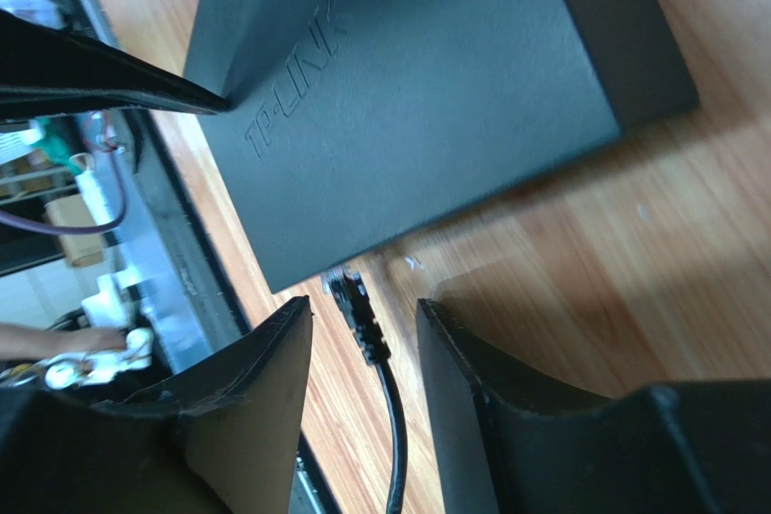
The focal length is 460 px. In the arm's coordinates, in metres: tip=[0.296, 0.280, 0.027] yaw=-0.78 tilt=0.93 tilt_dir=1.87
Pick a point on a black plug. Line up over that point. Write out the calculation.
Black plug: pixel (352, 296)
Spot straight below the gripper: (406, 289)
Error right in the picture ~ -0.010 m
Error up in the picture ~ 0.000 m
Picture right, in the arm's axes = (cos(yaw), sin(yaw)) = (cos(-0.78), sin(-0.78)) = (0.711, -0.703)
Picture up, in the arm's axes = (-sin(yaw), cos(yaw)) = (0.703, 0.711)
Move = error right * picture right + error up * picture up = -0.010 * (0.711, -0.703) + 0.000 * (0.703, 0.711) = (-0.007, 0.007) m
New position = tip + move = (0.296, 0.280) + (-0.007, 0.007) = (0.289, 0.287) m
Length of the move = sqrt((-0.007)**2 + 0.007**2) = 0.010 m
Lined up before moving (within 0.02 m)? 0.010 < 0.02, so yes
